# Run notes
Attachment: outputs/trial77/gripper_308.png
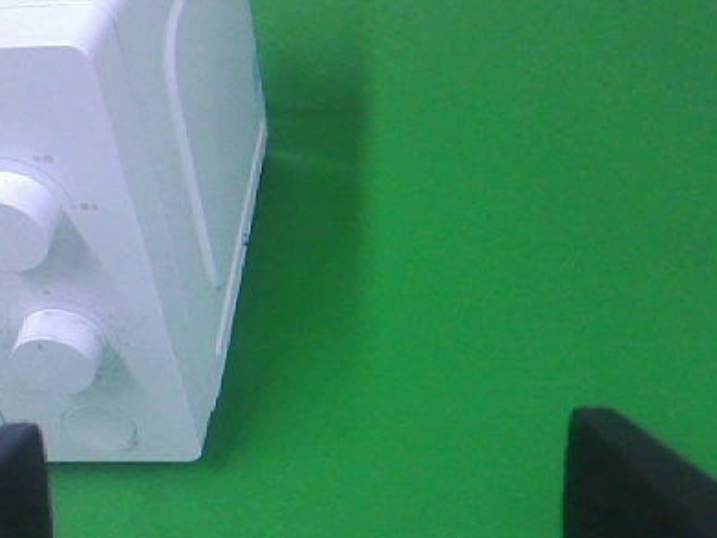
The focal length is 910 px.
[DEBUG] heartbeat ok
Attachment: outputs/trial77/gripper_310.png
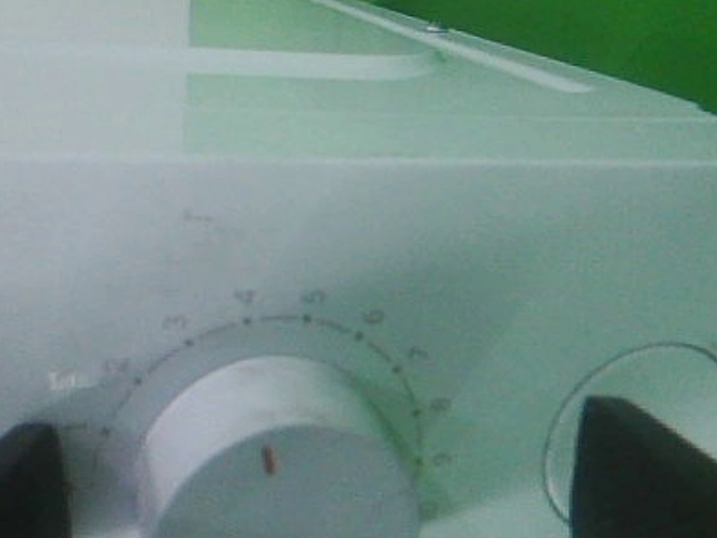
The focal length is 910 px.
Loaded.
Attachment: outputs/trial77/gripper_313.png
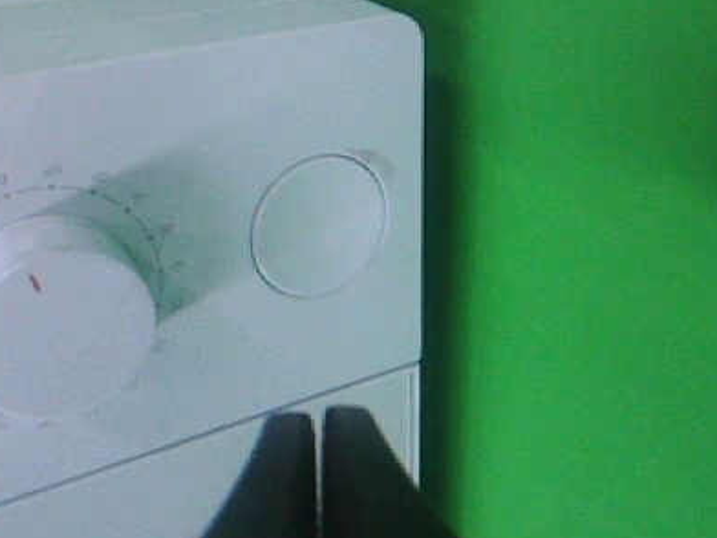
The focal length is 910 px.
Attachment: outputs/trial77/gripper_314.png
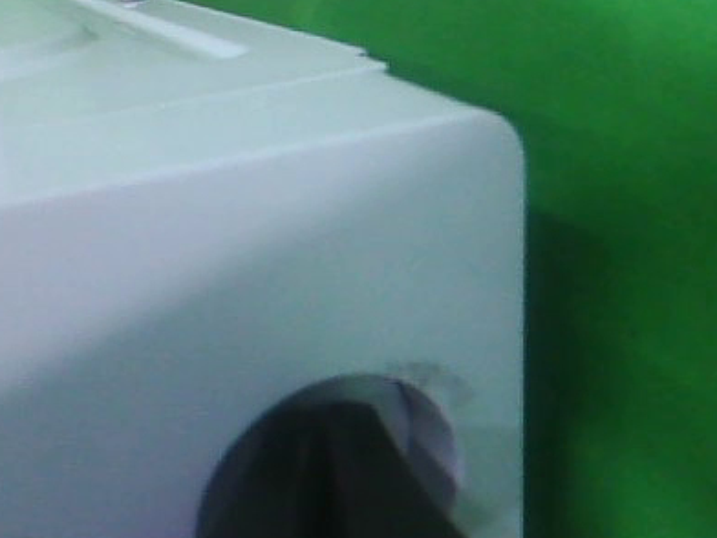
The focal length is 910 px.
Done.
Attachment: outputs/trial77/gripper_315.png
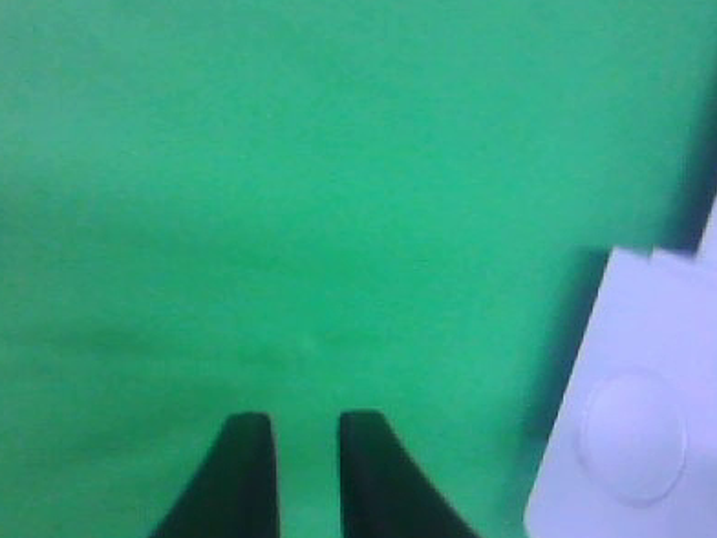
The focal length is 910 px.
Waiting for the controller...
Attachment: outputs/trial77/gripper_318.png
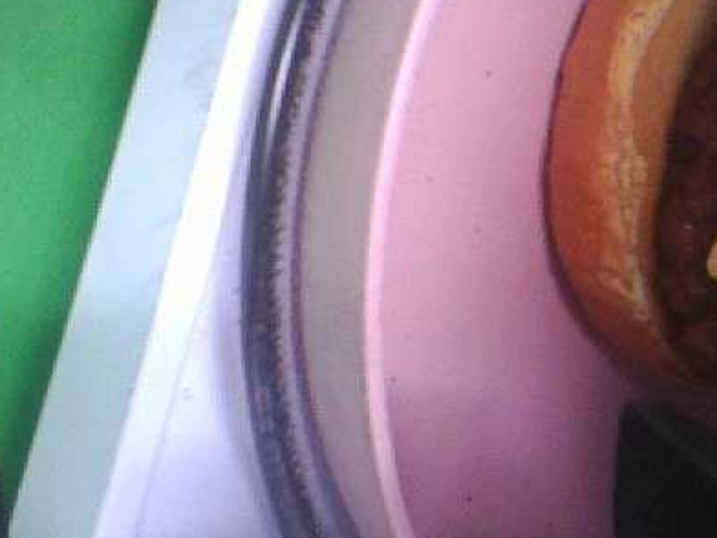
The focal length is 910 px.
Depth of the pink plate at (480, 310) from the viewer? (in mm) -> 202mm
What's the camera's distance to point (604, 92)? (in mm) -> 194mm
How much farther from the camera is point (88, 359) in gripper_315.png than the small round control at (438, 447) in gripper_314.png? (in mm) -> 105mm
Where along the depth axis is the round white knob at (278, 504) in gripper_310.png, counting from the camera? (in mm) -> 118mm
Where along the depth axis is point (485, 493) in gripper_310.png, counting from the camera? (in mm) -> 147mm
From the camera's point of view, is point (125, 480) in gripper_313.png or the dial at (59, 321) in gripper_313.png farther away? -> point (125, 480) in gripper_313.png
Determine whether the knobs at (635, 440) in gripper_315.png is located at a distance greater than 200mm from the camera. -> yes
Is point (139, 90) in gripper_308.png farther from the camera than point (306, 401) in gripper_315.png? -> yes
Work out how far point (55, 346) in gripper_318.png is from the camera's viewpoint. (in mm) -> 192mm
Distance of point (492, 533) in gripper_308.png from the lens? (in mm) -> 436mm
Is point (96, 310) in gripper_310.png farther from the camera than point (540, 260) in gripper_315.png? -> no
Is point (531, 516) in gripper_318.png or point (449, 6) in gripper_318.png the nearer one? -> point (449, 6) in gripper_318.png
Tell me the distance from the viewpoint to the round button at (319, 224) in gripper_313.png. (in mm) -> 212mm
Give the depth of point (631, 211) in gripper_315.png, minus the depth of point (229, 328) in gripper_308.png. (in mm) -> -205mm
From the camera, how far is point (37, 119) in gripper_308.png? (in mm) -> 310mm
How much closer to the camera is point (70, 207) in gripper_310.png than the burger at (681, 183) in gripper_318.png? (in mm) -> 80mm
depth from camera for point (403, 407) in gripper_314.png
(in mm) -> 112mm
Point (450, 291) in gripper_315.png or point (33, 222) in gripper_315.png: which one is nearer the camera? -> point (33, 222) in gripper_315.png
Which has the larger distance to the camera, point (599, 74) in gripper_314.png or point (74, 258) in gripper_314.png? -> point (599, 74) in gripper_314.png
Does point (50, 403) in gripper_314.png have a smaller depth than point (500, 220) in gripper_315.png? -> yes
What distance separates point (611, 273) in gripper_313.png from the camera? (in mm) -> 197mm
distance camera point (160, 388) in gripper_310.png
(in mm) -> 125mm
